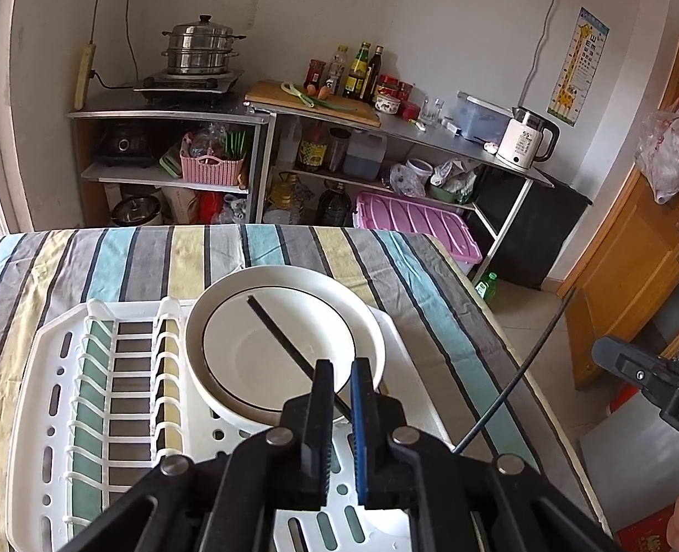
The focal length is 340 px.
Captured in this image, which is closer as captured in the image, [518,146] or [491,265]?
[518,146]

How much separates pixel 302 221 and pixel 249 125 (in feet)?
2.137

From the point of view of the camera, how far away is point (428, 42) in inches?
46.22

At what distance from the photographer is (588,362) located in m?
1.306

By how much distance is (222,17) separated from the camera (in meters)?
1.039

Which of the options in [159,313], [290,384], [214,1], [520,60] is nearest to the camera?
[290,384]

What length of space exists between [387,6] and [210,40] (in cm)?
73.5

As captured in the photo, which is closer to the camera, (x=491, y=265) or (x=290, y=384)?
(x=290, y=384)

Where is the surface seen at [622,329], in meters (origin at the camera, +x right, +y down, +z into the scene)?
(1.297, 0.239, 1.142)

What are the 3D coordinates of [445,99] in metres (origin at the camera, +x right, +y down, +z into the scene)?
(0.478, -0.802, 1.341)

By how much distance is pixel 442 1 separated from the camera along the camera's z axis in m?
1.048

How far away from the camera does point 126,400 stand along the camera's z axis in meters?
0.240

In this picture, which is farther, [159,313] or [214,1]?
[214,1]

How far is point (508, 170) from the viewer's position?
1096mm

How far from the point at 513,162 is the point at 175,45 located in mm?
1290

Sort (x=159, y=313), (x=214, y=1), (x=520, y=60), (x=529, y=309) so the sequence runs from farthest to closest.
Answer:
1. (x=529, y=309)
2. (x=520, y=60)
3. (x=214, y=1)
4. (x=159, y=313)

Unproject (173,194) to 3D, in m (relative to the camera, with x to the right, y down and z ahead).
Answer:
(-0.700, -0.346, 1.281)

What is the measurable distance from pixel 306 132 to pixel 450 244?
748 mm

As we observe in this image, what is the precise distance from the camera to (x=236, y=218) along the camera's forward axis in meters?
1.290

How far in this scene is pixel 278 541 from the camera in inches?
7.46

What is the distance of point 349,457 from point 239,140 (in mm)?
1061

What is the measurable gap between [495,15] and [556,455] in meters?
1.645

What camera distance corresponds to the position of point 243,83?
1241mm
